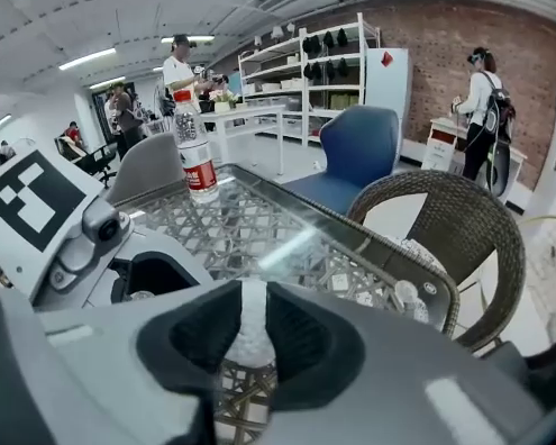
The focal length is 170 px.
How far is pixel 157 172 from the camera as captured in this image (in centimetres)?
47.9

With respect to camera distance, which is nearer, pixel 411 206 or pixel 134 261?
pixel 134 261

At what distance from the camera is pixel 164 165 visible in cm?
49.2

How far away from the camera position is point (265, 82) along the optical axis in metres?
3.067

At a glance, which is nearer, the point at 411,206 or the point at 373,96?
the point at 411,206

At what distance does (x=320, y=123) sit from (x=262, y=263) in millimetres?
3384

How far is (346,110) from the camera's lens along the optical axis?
0.761 m

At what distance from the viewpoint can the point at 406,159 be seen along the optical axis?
2.348 m

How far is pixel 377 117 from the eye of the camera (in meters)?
0.643

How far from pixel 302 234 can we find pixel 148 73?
23.585 ft

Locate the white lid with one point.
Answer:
(253, 335)

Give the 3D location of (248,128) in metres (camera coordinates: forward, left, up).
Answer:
(1.527, 0.283, 0.952)

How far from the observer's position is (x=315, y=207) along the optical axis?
0.337m

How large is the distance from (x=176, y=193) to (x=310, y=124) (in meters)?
3.143

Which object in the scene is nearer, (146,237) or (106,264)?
(106,264)

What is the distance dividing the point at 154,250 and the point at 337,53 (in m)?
3.212

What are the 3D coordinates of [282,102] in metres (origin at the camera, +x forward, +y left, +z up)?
(2.776, -0.144, 2.293)

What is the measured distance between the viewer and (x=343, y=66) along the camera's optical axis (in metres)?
1.671
